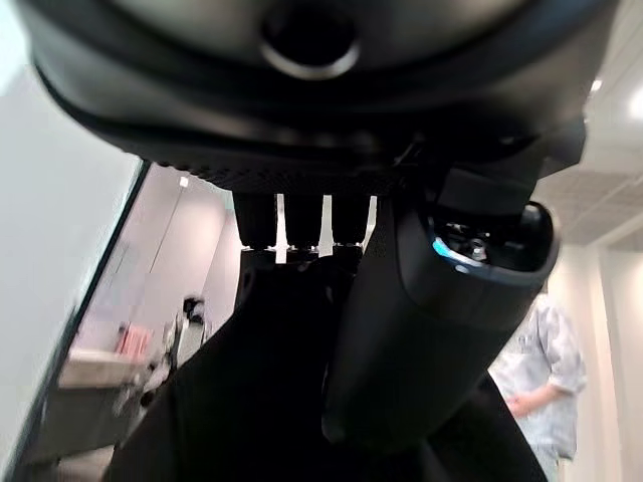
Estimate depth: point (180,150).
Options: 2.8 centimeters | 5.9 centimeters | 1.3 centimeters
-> 5.9 centimeters
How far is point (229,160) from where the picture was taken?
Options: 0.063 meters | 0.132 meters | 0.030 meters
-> 0.063 meters
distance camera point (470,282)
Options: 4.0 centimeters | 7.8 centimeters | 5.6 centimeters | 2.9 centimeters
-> 5.6 centimeters
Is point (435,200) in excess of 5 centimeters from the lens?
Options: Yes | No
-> Yes
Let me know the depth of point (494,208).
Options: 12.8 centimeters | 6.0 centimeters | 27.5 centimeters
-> 6.0 centimeters
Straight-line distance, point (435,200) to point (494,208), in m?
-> 0.012 meters
